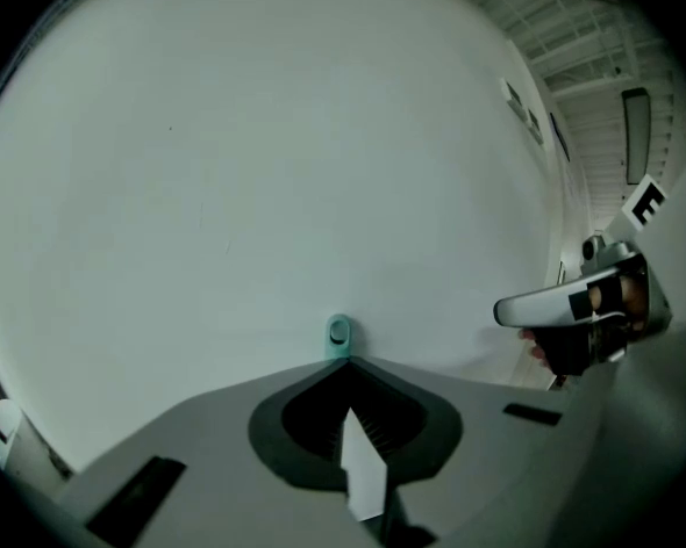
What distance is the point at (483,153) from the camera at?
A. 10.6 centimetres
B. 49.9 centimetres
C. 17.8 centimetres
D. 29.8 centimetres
C.
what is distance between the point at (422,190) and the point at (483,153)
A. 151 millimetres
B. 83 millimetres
A.
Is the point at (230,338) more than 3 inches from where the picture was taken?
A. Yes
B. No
A.
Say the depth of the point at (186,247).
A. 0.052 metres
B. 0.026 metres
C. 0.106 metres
C.
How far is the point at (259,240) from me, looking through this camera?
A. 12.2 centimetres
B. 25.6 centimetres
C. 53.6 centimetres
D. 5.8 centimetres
A.
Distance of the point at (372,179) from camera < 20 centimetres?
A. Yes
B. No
A.
